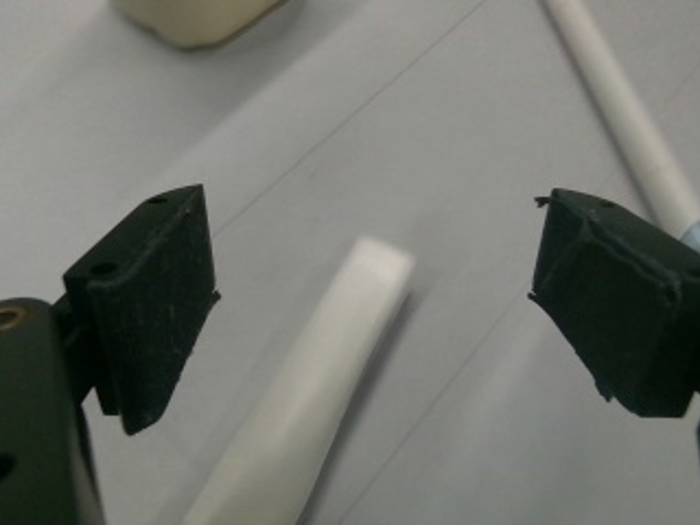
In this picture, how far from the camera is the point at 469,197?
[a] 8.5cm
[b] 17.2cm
b
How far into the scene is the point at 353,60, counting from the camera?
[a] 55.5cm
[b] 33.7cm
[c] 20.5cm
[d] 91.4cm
c
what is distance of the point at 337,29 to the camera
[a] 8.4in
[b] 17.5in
a
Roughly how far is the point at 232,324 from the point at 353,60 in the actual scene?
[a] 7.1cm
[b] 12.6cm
b
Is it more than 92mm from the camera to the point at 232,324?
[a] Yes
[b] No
a
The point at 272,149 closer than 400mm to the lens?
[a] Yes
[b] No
a
